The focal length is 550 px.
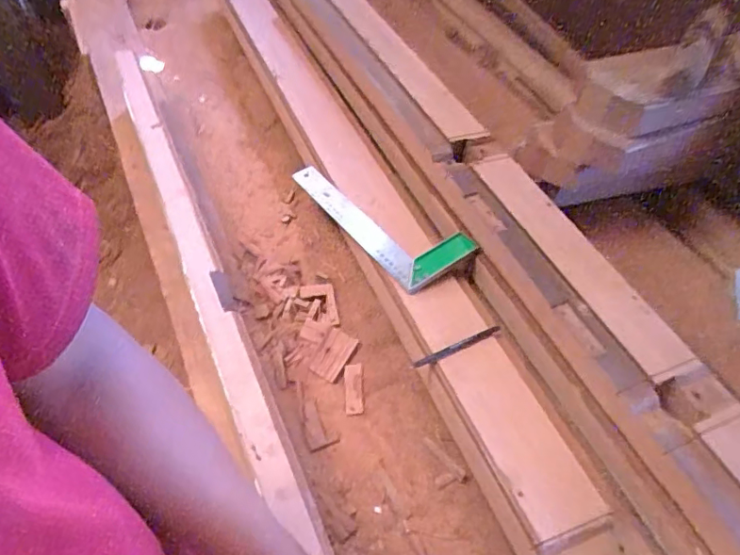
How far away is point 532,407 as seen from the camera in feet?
2.170

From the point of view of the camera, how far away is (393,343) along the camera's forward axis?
2.536 ft

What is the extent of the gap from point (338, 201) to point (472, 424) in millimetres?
414

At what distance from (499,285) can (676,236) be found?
13.66 inches

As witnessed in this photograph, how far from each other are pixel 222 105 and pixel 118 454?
102.6 centimetres

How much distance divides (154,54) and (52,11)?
1.440ft

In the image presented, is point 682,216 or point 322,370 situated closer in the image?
point 322,370

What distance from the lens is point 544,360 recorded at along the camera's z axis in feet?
2.256

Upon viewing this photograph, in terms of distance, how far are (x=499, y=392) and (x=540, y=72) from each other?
105.8 centimetres

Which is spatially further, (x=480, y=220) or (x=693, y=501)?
(x=480, y=220)

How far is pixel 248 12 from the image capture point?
134.3 cm

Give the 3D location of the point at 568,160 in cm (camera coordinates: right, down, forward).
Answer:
(29.0, -17.0, 81.1)

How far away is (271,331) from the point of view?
84.0cm

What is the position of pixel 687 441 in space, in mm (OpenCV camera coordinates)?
(333, 172, 577)

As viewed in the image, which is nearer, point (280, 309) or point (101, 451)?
point (101, 451)

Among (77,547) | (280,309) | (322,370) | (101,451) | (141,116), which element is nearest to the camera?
(77,547)

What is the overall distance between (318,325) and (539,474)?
0.366 meters

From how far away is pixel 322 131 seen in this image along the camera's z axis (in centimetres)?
101.1

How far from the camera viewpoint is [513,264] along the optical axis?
757mm

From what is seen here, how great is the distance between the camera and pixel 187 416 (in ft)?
1.205

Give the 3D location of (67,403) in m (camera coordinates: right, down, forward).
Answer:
(-0.185, 0.077, 0.330)

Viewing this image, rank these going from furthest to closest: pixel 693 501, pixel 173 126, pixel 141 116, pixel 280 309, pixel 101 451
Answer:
pixel 173 126
pixel 141 116
pixel 280 309
pixel 693 501
pixel 101 451

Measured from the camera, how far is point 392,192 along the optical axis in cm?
95.3
